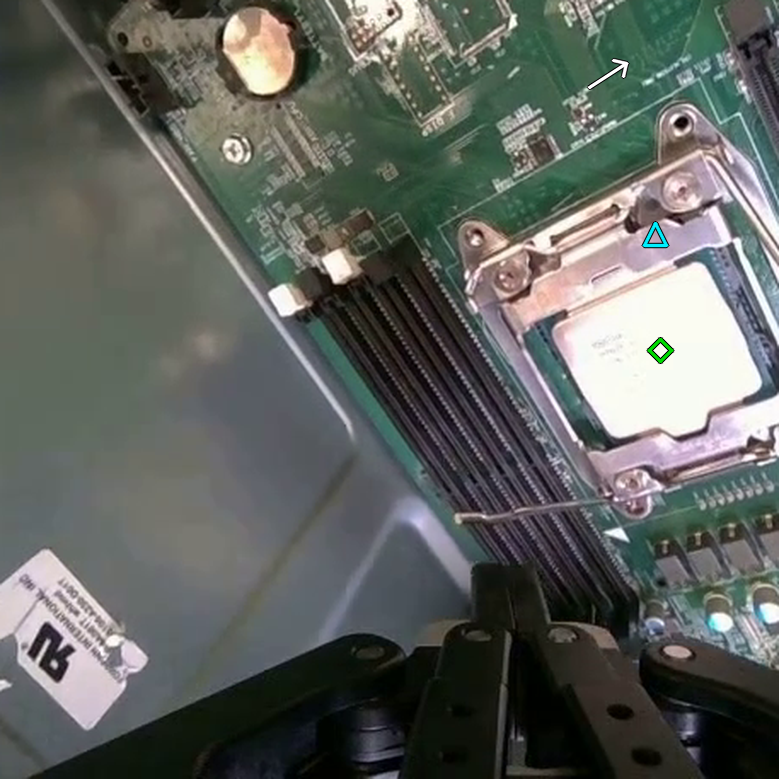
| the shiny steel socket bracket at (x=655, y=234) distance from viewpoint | 16 centimeters |
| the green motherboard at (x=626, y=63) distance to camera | 15 centimeters |
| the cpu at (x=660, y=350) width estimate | 4 centimeters |
